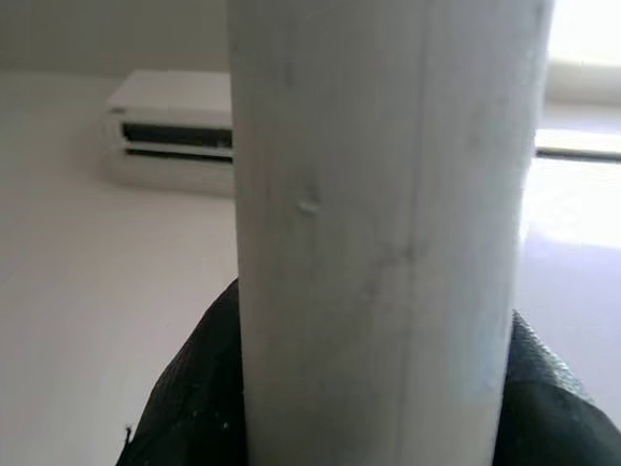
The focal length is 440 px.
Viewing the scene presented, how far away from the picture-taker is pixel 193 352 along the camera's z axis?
6.8cm

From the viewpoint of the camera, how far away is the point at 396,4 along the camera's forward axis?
5.4 cm

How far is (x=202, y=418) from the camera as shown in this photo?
0.193 feet

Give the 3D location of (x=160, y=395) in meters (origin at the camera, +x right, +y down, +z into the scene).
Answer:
(-0.022, 0.023, 0.063)

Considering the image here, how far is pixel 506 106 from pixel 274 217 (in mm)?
34

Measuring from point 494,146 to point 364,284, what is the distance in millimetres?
25

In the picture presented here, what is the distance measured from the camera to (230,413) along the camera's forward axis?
0.204ft

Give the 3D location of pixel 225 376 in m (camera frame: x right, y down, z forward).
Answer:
(-0.013, 0.021, 0.065)

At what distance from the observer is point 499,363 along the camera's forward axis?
0.196ft

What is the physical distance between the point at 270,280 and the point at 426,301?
0.020m

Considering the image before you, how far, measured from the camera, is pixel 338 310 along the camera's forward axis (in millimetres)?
56

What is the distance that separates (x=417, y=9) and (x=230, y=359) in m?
0.055

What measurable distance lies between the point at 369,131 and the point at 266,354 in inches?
1.28

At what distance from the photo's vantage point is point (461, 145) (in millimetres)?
58

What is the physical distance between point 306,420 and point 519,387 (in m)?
0.030

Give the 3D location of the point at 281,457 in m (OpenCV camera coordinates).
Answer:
(-0.004, 0.031, 0.060)

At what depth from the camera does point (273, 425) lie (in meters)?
0.060

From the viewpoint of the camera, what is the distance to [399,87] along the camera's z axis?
2.21 inches
